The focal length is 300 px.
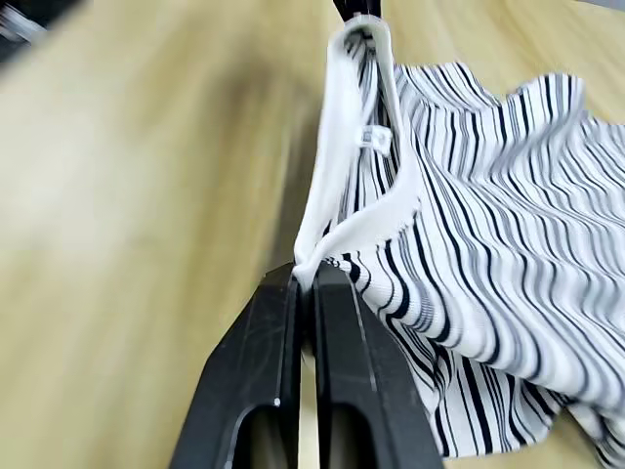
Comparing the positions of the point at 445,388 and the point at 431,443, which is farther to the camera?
the point at 445,388

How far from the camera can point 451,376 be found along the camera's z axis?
14.2 centimetres

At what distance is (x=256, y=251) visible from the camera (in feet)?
0.594

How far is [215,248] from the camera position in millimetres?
179

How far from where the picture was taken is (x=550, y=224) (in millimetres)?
195

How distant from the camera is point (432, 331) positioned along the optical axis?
130 mm

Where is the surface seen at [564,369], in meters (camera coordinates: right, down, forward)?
(0.118, 0.056, 0.138)

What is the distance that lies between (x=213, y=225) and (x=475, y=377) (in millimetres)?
166

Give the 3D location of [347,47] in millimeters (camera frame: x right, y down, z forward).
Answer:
(17, -102, 149)

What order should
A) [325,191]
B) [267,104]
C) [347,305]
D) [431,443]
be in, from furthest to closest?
[267,104] → [325,191] → [347,305] → [431,443]

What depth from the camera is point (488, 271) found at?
157 mm

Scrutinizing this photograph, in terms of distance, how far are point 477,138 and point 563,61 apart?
1.091 feet

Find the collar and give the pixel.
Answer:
[341, 186]

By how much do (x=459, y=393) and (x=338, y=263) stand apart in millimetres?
92

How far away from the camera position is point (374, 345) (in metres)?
0.061

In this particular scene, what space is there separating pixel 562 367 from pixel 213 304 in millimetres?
174

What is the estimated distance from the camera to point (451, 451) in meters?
0.133

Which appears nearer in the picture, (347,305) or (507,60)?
(347,305)
